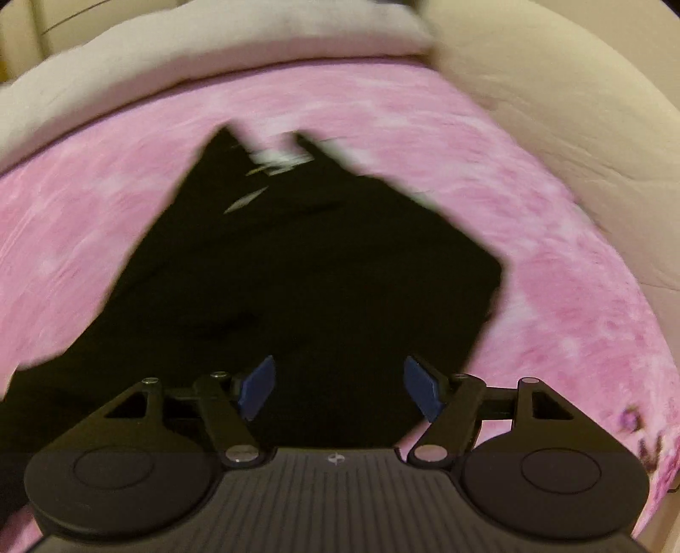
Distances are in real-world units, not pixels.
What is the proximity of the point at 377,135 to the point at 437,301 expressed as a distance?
0.279 meters

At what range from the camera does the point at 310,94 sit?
1.593ft

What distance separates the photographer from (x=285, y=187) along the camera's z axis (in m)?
0.350

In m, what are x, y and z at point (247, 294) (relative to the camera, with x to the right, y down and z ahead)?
(-0.086, 0.002, 0.278)

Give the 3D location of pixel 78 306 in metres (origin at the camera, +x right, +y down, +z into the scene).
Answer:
(-0.294, 0.015, 0.263)

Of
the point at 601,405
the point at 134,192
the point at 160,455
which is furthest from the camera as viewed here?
the point at 134,192

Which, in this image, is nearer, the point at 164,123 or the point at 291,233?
the point at 291,233

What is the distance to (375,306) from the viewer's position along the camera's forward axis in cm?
28.9

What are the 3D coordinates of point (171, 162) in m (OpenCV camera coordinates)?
(-0.244, -0.185, 0.379)

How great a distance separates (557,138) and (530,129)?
57 mm

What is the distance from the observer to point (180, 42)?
42.0cm

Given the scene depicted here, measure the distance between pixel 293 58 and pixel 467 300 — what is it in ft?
1.926

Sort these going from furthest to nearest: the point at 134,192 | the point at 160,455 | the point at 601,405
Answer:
the point at 134,192 → the point at 601,405 → the point at 160,455

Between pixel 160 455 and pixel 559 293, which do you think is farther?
pixel 559 293

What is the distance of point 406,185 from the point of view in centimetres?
38.1

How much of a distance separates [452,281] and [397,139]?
0.819 ft

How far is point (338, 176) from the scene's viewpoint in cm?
37.0

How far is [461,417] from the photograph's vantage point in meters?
0.072

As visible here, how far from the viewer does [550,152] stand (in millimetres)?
442

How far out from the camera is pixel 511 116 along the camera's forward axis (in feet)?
1.571

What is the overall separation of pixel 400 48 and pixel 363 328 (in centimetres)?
64.4

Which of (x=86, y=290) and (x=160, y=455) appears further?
(x=86, y=290)

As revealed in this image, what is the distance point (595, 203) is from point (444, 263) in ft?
1.135
